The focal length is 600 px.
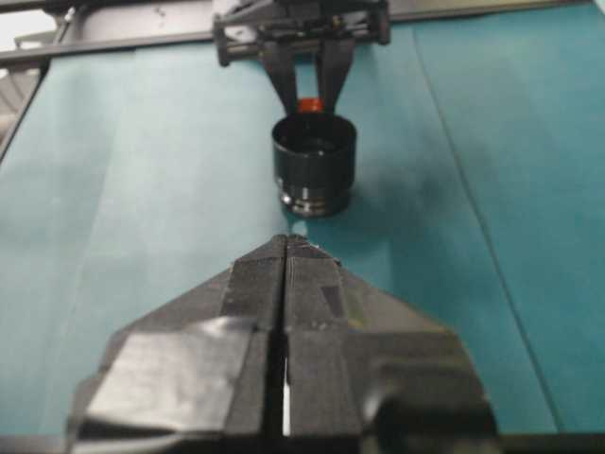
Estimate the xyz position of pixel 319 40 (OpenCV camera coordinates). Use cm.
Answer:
(0.4, -17.7, 48.5)

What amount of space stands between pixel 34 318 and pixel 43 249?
0.079m

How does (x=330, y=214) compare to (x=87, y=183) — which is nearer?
(x=330, y=214)

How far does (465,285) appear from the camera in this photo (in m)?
0.451

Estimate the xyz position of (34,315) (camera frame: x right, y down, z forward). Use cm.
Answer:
(-21.8, 4.7, 45.7)

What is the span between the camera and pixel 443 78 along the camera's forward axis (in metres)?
0.665

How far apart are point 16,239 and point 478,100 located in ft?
1.564

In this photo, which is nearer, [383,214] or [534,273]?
[534,273]

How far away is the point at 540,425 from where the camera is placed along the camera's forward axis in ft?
1.205

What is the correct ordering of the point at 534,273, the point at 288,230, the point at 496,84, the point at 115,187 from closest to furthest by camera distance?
the point at 534,273 < the point at 288,230 < the point at 115,187 < the point at 496,84

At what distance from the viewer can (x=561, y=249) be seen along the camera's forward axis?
0.470 m

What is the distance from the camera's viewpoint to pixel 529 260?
18.27 inches

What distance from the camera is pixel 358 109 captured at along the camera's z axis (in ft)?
2.071

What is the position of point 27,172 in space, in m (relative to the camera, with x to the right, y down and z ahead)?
(-0.289, -0.083, 0.591)

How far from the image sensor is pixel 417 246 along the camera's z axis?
1.584 ft

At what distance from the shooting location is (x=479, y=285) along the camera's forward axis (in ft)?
1.478

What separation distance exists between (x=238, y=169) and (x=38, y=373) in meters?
0.257

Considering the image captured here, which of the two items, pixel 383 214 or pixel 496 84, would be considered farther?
pixel 496 84

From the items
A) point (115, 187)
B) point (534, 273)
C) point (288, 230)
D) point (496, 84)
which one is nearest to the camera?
point (534, 273)

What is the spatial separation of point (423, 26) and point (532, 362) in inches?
20.33

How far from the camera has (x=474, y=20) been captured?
762 millimetres

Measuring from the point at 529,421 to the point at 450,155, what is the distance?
0.916ft

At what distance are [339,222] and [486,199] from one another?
131 mm
